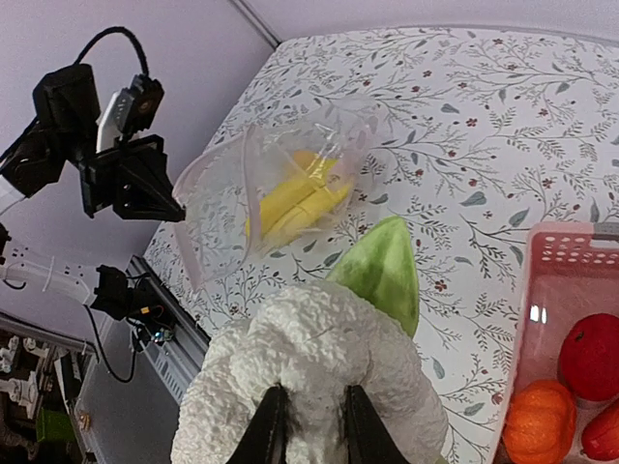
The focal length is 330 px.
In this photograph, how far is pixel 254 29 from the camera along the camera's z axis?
83.0 cm

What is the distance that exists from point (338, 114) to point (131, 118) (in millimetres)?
395

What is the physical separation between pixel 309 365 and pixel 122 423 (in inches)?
29.17

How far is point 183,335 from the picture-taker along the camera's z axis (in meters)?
0.55

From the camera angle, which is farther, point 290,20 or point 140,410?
point 290,20

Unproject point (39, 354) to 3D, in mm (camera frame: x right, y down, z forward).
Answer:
(-1059, 485, 920)

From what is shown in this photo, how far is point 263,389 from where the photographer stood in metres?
0.09

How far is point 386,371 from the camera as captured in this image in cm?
9.5

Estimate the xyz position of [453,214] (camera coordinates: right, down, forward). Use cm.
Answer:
(17.5, -2.0, 37.9)

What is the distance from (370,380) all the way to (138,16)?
865 mm

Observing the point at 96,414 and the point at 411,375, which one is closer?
the point at 411,375

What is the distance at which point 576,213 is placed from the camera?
0.948ft

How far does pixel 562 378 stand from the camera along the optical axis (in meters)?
0.23

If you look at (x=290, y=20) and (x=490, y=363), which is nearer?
(x=490, y=363)

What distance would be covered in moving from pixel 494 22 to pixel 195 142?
75.1cm

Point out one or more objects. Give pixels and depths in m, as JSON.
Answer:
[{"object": "cauliflower", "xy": [319, 357], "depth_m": 0.090}]

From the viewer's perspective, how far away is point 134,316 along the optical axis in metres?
0.58

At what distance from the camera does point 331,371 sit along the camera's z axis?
88 mm
